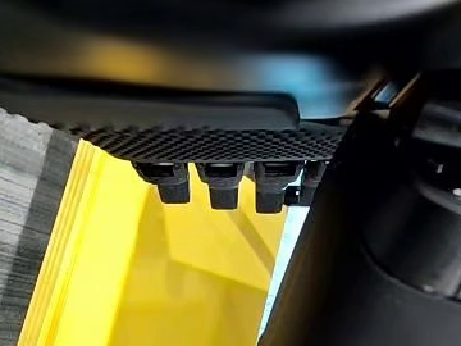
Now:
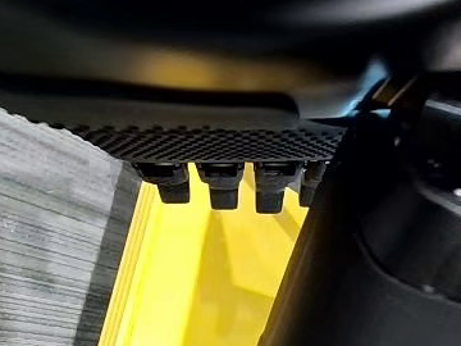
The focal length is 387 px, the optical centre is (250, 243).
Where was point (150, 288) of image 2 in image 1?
[84, 258]
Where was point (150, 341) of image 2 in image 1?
[83, 310]
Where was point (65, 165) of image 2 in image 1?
out of view
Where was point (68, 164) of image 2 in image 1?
out of view
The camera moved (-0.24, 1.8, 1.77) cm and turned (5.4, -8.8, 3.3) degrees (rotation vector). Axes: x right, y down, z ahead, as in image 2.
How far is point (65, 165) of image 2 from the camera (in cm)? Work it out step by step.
Match in image 1: out of view, so can't triangulate
Depth by eye ≈ 60.7 cm
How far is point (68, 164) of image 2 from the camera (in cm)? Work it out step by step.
Match in image 1: out of view, so can't triangulate
Depth by eye ≈ 60.9 cm
